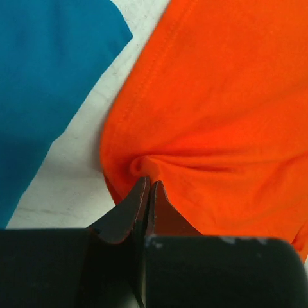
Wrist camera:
**what is distance of the cloth seen at <244, 96> to the camera**
24.3 centimetres.

**Depth estimate for the spot at <79, 197>, please.**
18.0 centimetres.

**What is the distance between the camera and the spot at <123, 214>?**
9.0 centimetres.

**Find the distance between the spot at <136, 293> and the camera.**
7.0 centimetres.

**Quick one: depth of the spot at <133, 115>?**
18.6 centimetres.

**Find out if the spot at <240, 168> is farther than 60 centimetres from the camera
Answer yes or no.**
No.

**What's the as-the-crow-flies distance from the spot at <285, 43> to the cloth seen at <244, 96>?**
7.9 centimetres.

